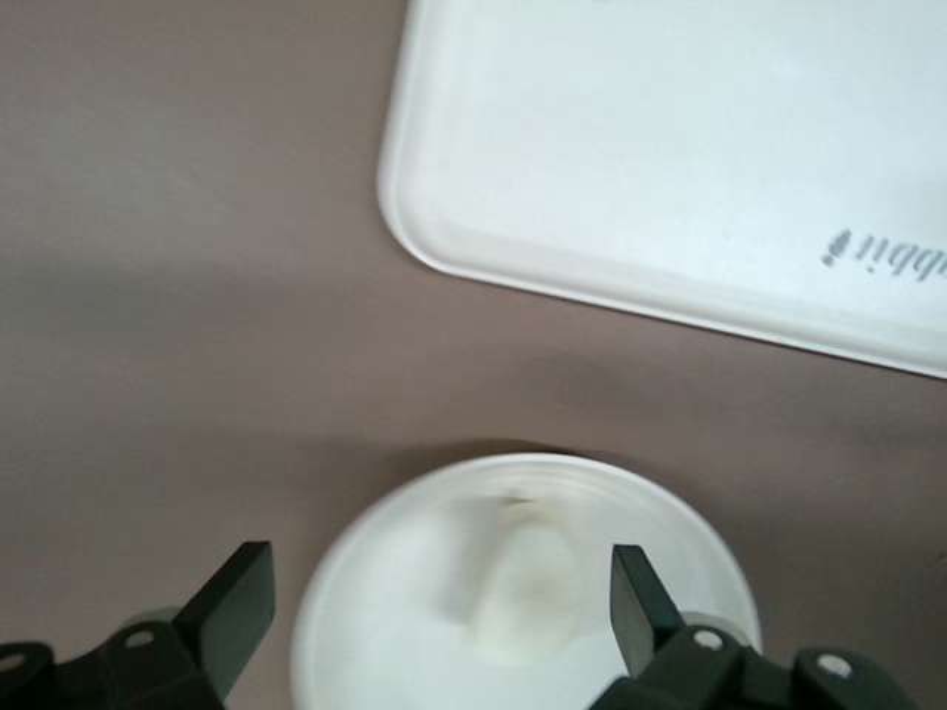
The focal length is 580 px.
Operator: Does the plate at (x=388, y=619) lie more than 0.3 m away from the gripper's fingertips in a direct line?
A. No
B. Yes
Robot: A
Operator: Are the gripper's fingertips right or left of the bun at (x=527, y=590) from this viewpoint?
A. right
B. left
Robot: B
